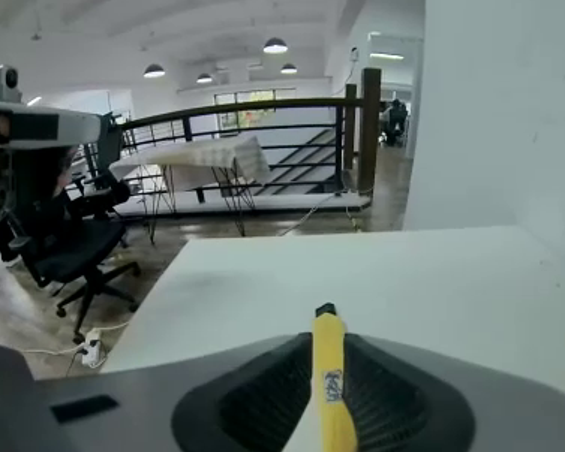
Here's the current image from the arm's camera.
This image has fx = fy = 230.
is the point at x=424, y=166 more distant from the lens than the point at x=460, y=121
yes
Under 1000 centimeters from the camera, the point at x=182, y=101?
yes
What's the camera's distance to the point at x=424, y=174, in cm?
approx. 69.3 centimeters
Which is closer to the camera if you compare the point at x=465, y=341 and the point at x=197, y=80?
the point at x=465, y=341
What depth would a depth sensor at the camera report for the point at x=537, y=180, in cm?
approx. 24.1 centimeters
Estimate, in the real 3D scene, the distance from the point at x=182, y=101 to the point at x=197, y=80. Give it in cm.
approx. 81.6 centimeters
